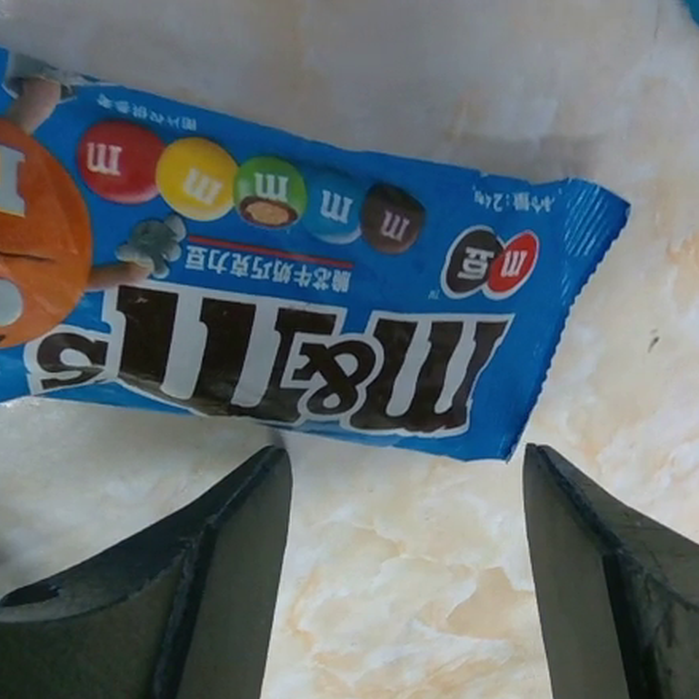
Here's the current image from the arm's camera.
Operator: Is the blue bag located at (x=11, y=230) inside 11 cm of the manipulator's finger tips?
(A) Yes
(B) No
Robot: A
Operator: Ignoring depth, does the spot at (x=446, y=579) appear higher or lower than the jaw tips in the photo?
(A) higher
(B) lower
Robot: B
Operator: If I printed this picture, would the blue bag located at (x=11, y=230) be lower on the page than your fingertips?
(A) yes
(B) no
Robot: B
